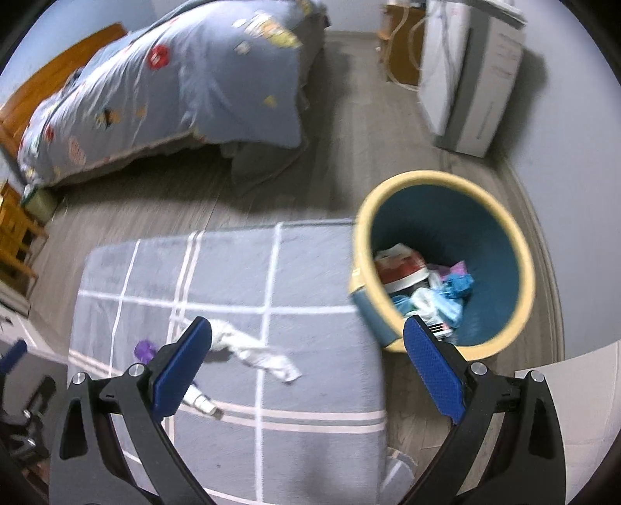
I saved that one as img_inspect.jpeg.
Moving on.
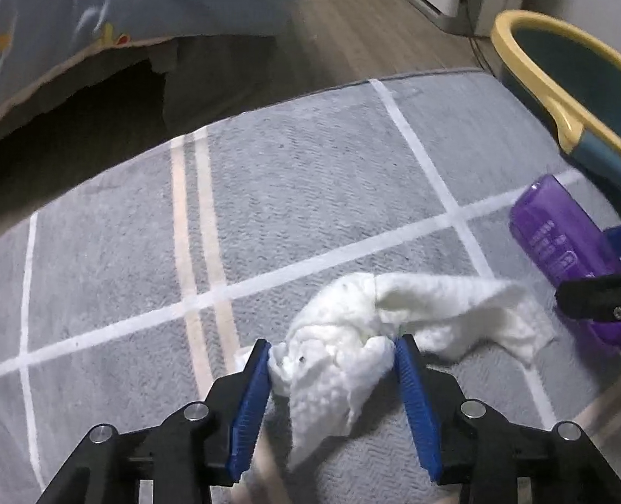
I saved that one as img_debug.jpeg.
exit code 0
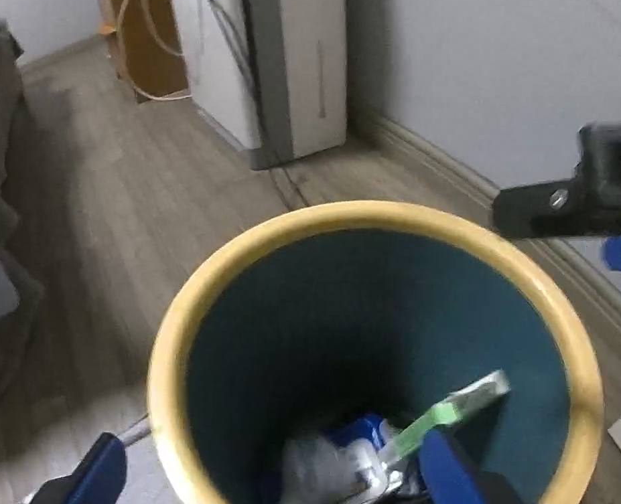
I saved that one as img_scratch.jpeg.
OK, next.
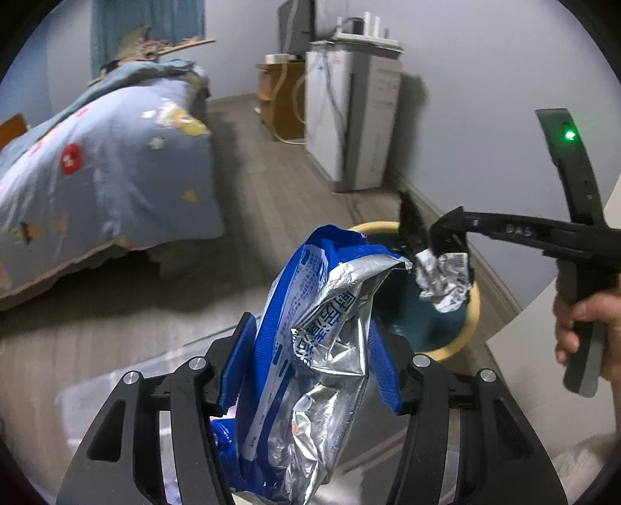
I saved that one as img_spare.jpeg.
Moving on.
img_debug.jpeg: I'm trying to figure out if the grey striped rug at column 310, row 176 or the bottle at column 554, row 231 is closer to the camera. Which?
The bottle.
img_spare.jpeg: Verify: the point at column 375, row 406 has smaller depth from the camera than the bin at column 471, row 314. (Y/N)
Y.
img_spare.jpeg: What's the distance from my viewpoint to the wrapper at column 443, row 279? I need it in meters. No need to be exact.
0.22 m.
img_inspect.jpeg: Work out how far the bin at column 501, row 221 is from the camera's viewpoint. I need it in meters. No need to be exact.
0.26 m.
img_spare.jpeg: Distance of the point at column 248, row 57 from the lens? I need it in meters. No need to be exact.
1.99 m.
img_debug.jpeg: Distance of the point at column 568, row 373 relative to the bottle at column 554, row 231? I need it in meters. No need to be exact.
0.07 m.
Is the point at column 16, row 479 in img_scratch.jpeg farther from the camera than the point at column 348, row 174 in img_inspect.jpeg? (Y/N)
N.
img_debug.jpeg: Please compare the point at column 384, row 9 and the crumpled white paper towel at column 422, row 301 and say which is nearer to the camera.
The crumpled white paper towel at column 422, row 301.
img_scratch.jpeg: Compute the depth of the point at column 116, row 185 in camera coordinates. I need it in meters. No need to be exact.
0.84 m.
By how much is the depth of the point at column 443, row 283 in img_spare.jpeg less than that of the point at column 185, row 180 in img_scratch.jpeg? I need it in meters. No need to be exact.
0.60 m.
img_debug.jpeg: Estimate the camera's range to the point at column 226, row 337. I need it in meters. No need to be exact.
0.13 m.
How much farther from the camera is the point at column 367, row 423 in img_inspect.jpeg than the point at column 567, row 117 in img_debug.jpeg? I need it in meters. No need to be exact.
0.05 m.
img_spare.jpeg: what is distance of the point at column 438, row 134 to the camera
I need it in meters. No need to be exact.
0.65 m.
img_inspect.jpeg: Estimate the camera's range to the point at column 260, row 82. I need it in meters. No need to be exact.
0.39 m.
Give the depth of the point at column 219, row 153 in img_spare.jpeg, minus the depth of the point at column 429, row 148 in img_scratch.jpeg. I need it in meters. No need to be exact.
0.45 m.
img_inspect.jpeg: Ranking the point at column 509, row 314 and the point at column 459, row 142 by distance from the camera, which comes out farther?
The point at column 459, row 142.
